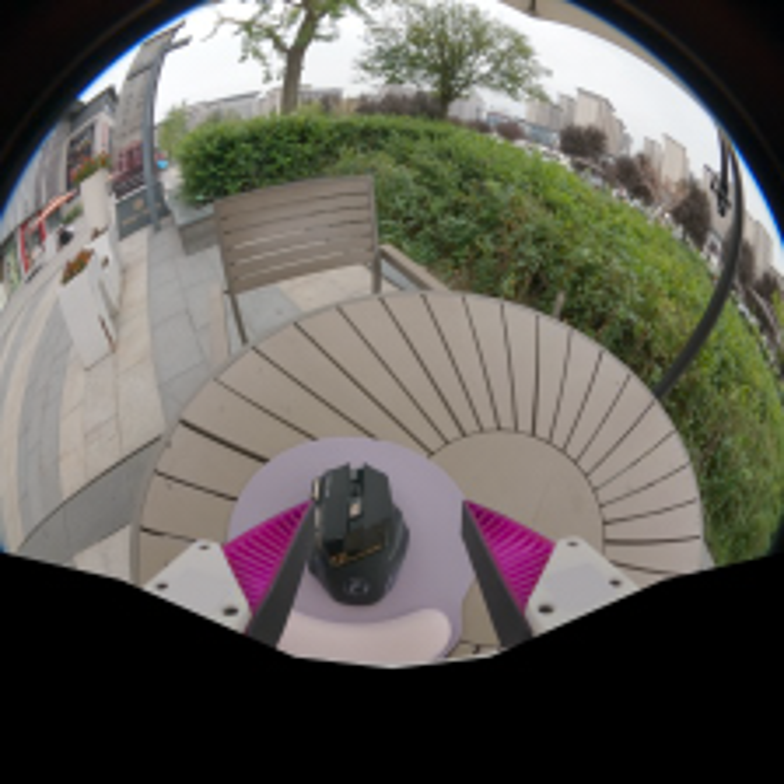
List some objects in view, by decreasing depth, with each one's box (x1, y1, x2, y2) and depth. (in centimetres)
- brown slatted chair: [214, 175, 382, 343], 75.0 cm
- purple mouse pad: [228, 438, 476, 651], 23.8 cm
- black computer mouse: [308, 466, 410, 606], 21.1 cm

